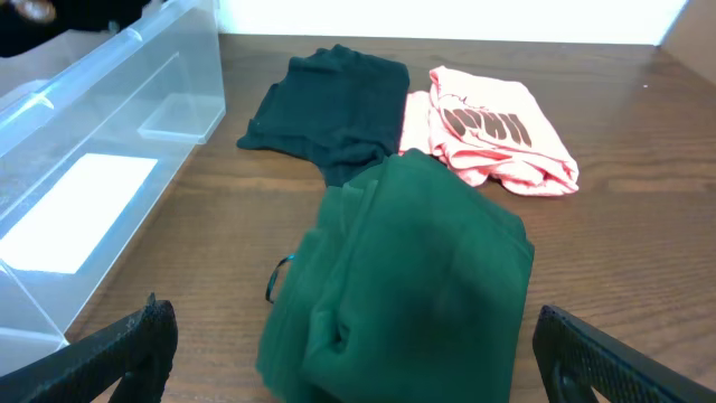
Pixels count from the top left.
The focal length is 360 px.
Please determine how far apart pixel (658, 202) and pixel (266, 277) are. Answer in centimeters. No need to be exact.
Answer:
35
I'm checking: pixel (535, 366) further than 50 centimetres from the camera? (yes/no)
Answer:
No.
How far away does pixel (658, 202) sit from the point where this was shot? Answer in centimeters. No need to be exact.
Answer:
33
